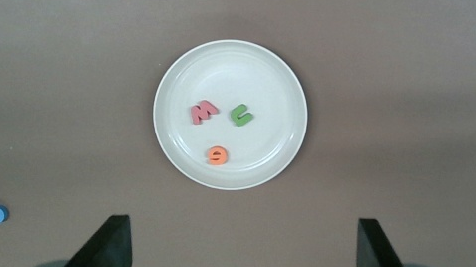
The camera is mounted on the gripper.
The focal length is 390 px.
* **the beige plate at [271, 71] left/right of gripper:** right
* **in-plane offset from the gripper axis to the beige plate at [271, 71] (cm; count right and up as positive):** (1, 4)
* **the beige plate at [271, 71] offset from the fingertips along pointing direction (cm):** 34
